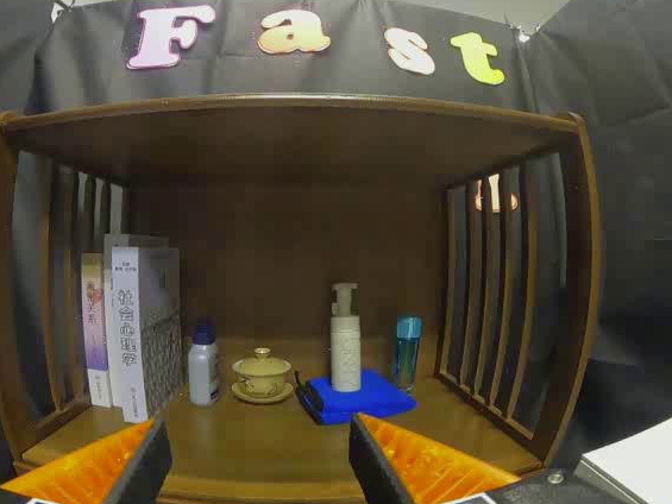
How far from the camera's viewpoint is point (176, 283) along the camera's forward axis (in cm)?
52.6

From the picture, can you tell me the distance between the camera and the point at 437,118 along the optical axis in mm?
307

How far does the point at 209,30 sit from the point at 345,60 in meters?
0.449

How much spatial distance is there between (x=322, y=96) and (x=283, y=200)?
1.149 feet

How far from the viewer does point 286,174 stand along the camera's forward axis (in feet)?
1.754

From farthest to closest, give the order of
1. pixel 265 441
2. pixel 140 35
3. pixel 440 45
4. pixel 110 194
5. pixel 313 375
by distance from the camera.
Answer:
pixel 440 45 > pixel 140 35 > pixel 313 375 > pixel 110 194 > pixel 265 441

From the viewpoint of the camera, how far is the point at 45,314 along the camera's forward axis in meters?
0.332

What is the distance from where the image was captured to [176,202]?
59.5cm

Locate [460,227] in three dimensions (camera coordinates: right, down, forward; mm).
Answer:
(206, -45, 613)

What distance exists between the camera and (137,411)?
0.380 m

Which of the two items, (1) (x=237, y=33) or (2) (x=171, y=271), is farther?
(1) (x=237, y=33)

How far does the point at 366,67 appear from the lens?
1090mm

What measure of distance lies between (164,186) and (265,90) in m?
0.602

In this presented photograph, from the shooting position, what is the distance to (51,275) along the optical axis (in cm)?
34.3

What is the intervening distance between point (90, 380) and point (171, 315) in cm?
15.7

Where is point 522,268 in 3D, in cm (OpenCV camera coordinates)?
(21.5, 2.0, 40.8)

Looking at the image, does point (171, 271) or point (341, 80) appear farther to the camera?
point (341, 80)

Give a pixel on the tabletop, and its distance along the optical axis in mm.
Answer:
(257, 448), 374 mm
